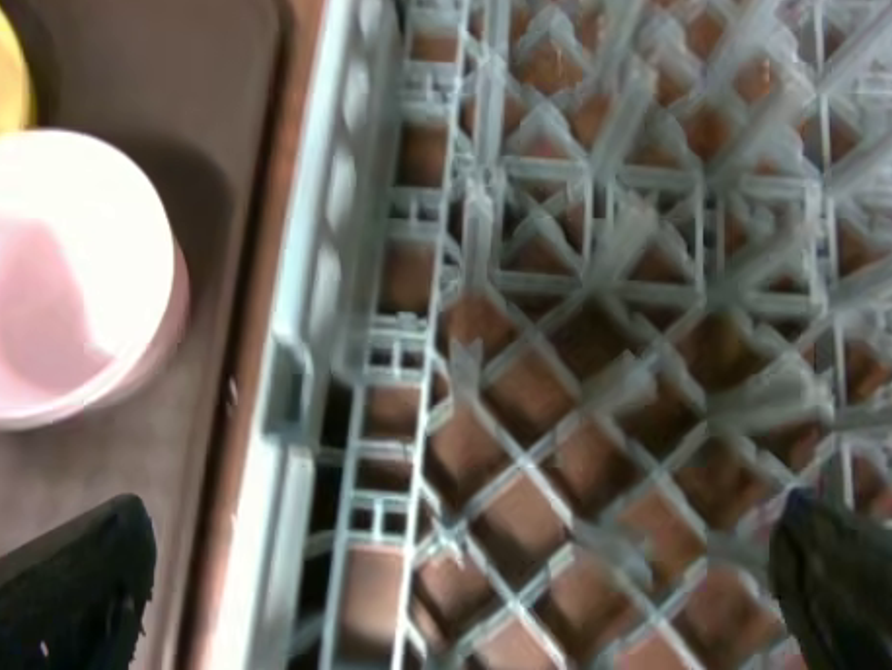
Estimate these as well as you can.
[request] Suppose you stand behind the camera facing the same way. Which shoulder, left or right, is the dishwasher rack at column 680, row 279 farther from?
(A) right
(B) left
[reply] (B)
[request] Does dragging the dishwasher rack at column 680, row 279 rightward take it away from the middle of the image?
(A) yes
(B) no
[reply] (A)
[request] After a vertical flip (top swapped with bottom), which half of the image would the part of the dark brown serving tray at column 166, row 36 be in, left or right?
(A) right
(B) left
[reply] (B)
